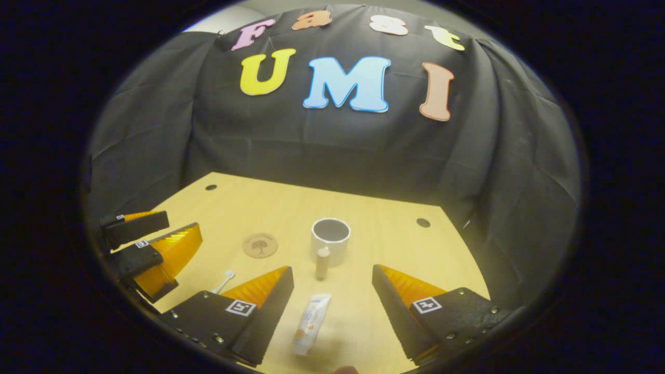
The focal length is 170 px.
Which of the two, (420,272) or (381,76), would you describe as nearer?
(420,272)

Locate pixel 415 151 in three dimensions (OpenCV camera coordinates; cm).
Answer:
(35.2, -19.6, 63.9)

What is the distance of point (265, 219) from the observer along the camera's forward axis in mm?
457

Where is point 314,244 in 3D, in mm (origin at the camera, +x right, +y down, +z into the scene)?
(-39, 122, 317)

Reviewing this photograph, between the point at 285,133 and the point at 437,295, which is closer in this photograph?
the point at 437,295

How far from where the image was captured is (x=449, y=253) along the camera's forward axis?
37.1cm

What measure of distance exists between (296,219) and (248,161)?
0.524m

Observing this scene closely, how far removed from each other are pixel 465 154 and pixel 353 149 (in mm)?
548

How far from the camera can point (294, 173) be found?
0.767m

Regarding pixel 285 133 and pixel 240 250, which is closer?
pixel 240 250

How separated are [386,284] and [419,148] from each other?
686 mm

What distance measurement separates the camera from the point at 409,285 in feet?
0.310

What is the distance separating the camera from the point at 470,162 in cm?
59.3

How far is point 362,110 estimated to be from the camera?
0.605m

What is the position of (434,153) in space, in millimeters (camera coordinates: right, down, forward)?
(448, -191, 625)

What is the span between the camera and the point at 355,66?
52.1 cm

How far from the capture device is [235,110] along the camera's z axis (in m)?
0.665

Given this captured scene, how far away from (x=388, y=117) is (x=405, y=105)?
0.333 feet

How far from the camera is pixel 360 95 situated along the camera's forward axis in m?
0.579

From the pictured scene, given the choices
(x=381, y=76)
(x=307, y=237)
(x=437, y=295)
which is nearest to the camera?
(x=437, y=295)

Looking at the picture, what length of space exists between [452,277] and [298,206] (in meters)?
0.527

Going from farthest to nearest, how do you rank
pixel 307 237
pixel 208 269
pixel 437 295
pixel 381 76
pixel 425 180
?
pixel 425 180 → pixel 381 76 → pixel 307 237 → pixel 208 269 → pixel 437 295

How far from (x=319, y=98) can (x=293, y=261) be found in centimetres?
69.1
